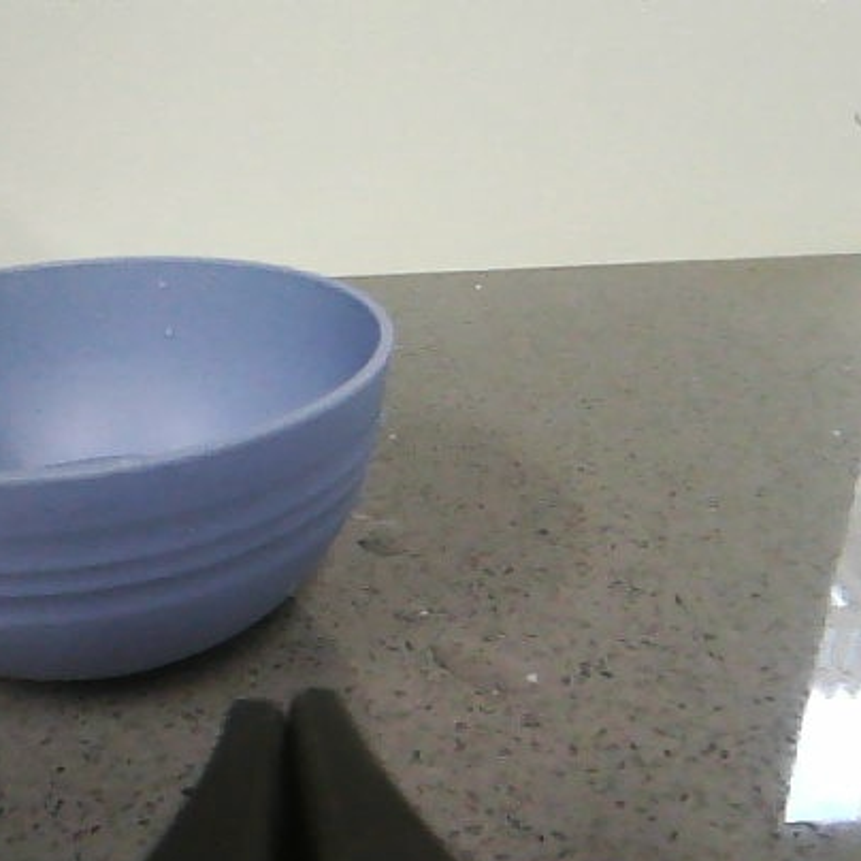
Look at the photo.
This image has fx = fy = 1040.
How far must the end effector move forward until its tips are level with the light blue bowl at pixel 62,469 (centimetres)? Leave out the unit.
7.3
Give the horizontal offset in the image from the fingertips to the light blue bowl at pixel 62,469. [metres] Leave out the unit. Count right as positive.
-0.039
